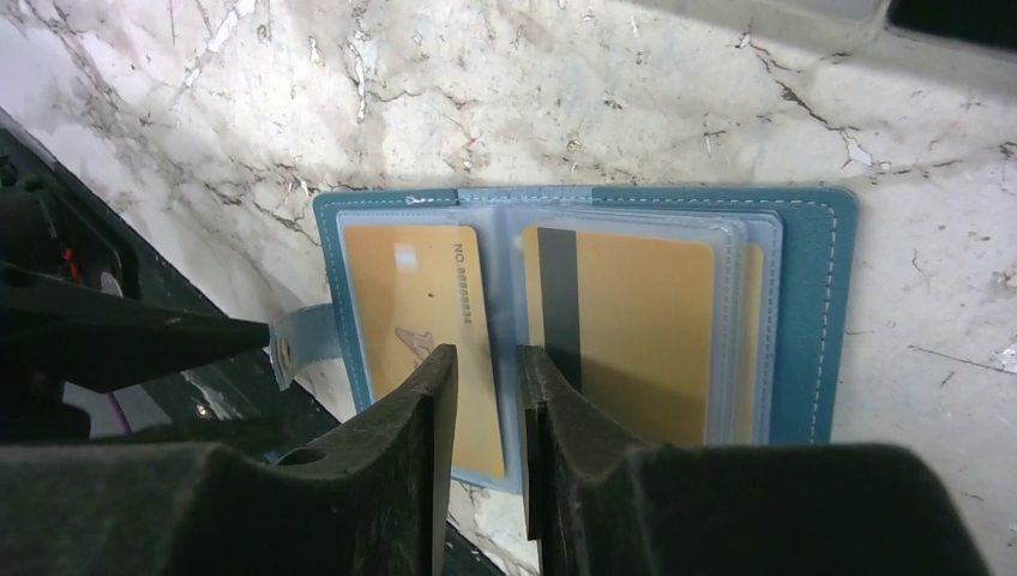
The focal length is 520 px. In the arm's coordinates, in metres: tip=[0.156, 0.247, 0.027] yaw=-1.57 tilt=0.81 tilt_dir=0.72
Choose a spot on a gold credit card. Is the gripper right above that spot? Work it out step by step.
Gold credit card: at (414, 263)
Where the gripper would land: (510, 342)
Offset right in the picture ≈ -0.036 m
Offset up in the picture ≈ 0.021 m
Picture right, in the arm's axes = (cos(yaw), sin(yaw)) = (cos(-1.57), sin(-1.57)) = (0.001, -1.000)
Picture up, in the arm's axes = (-sin(yaw), cos(yaw)) = (1.000, 0.001)
Move = offset right · picture right + offset up · picture up = -0.036 · (0.001, -1.000) + 0.021 · (1.000, 0.001) = (0.021, 0.036) m
Goal = tip + move = (0.156, 0.247) + (0.021, 0.036) = (0.177, 0.283) m
Distance to move = √(0.021² + 0.036²) = 0.042 m
Lined up (within 0.02 m)? 0.042 ≥ 0.02, so no
